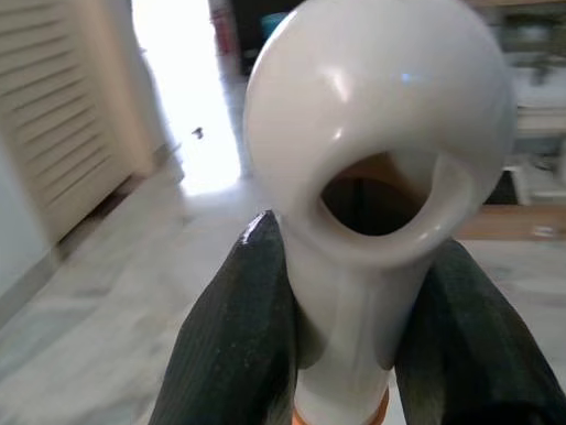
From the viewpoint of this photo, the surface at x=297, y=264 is 0.063 meters away.
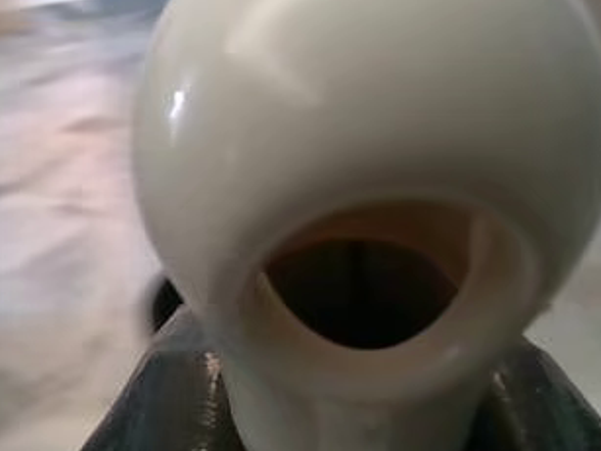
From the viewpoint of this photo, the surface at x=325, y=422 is 0.060 meters away.
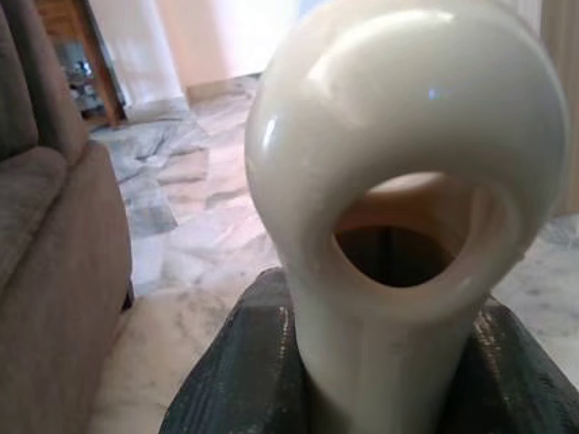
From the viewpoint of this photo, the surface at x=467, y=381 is 0.065 meters away.
